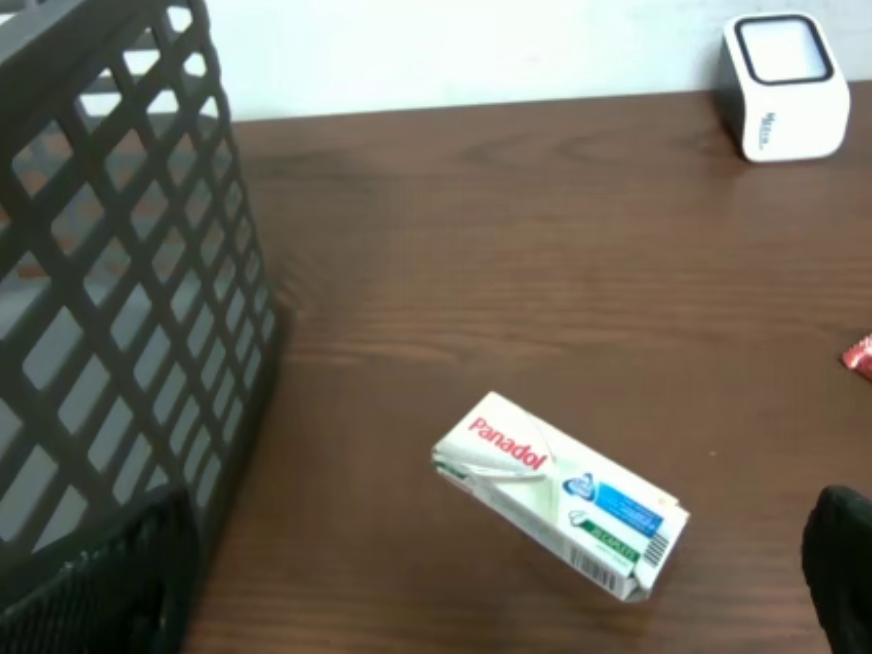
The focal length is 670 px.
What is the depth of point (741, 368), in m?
0.418
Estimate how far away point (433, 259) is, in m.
0.511
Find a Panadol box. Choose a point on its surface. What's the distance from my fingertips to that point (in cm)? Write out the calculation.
Where the fingertips would meet: at (496, 521), depth ~ 9.5 cm
Panadol box: at (583, 507), depth ~ 32.7 cm
Forward = object depth - fingertip depth = 32.7 - 9.5 = 23.2 cm
Right of the fingertips ~ 4.1 cm
Down from the fingertips ~ 7.5 cm
Straight-line distance = sqrt(forward**2 + right**2 + down**2) = sqrt(23.2**2 + 4.1**2 + 7.5**2) = 24.7 cm
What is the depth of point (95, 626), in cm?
7.3
